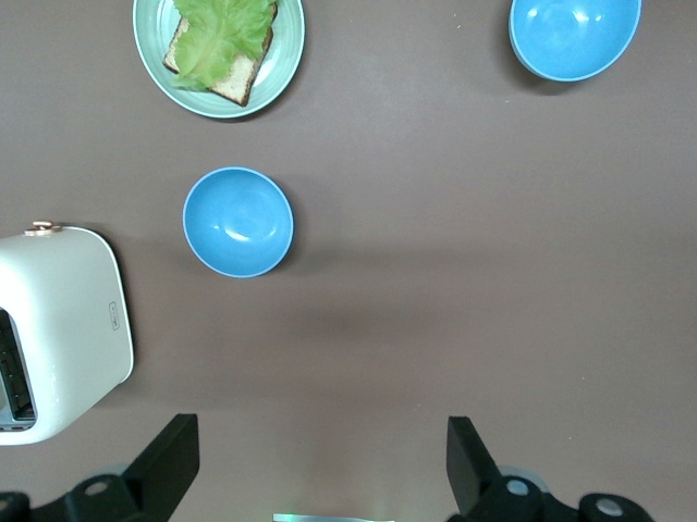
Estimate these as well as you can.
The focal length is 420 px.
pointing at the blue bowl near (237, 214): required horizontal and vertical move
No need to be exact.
left by 140 millimetres, up by 94 millimetres
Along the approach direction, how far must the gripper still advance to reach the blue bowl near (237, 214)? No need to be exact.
400 millimetres
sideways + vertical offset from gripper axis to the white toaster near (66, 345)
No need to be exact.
left by 306 millimetres, down by 52 millimetres
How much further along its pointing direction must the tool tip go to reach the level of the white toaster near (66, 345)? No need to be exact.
295 millimetres
